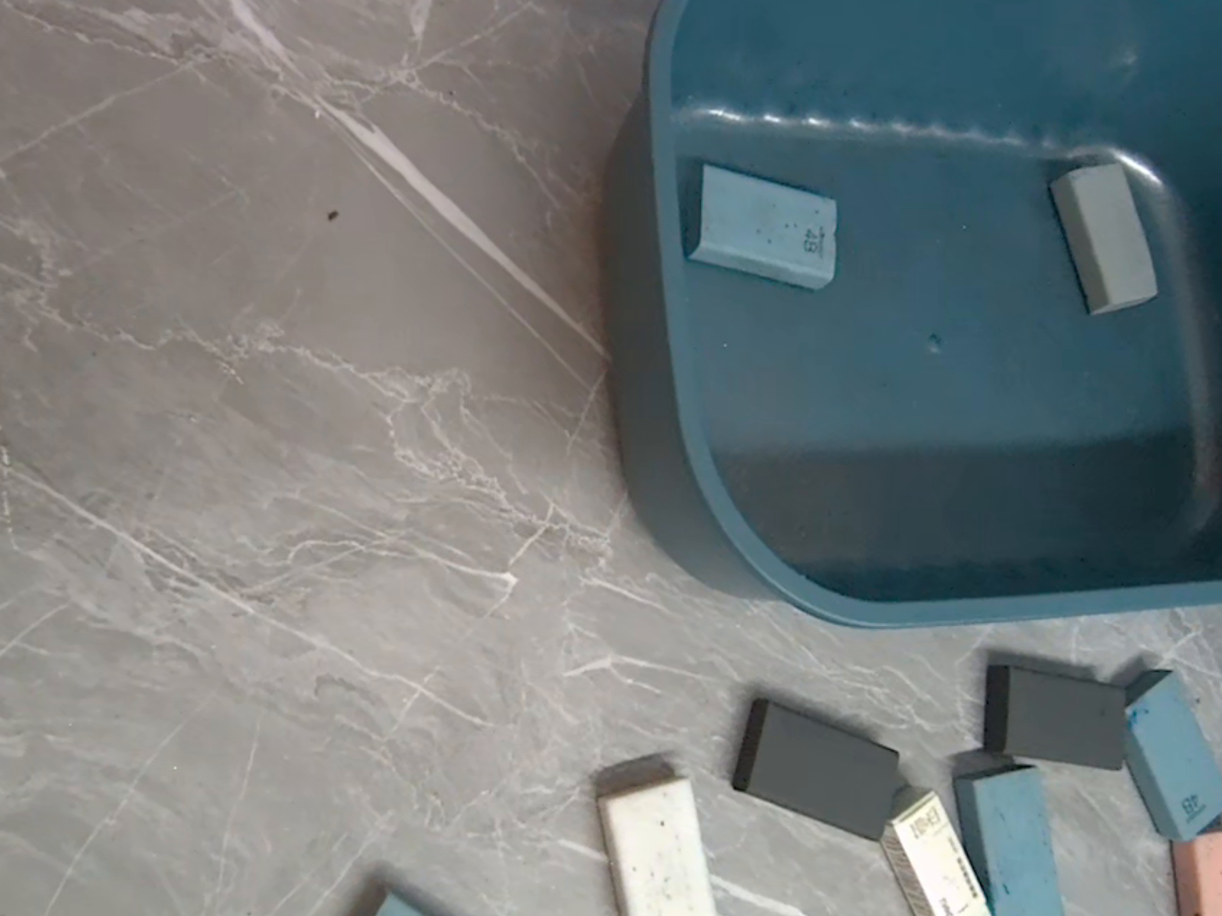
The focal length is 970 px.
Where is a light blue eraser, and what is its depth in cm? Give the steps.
Pixel: (1169, 758)
Endpoints: (1136, 683), (1201, 831)
Apparent size = sqrt((1201 - 1136)^2 + (831 - 683)^2) = 162 px
Physical size ≈ 4.9 cm
Distance from the camera = focal length * physical size / apparent size = 970 * 4.9 / 162 = 29.3 cm
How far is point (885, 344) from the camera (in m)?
0.301
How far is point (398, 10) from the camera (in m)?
0.273
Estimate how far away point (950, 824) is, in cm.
27.7
